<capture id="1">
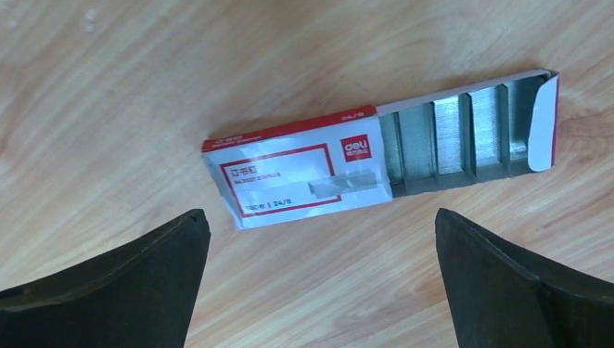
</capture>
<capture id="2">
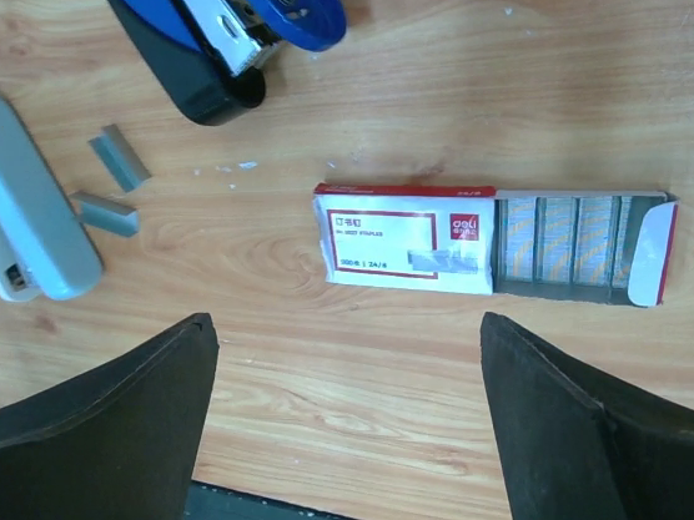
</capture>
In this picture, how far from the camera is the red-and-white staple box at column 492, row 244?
19.1 centimeters
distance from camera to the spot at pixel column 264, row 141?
21.7 centimeters
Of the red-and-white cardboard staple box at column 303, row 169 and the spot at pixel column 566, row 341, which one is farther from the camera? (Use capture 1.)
The red-and-white cardboard staple box at column 303, row 169
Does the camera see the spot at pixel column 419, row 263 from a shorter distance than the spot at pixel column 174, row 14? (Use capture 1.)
Nope
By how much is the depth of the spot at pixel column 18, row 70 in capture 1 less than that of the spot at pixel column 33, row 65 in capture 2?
9.2 centimeters
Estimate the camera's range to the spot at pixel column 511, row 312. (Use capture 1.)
8.6 centimeters
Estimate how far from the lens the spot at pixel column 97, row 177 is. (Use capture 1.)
17.4 centimeters
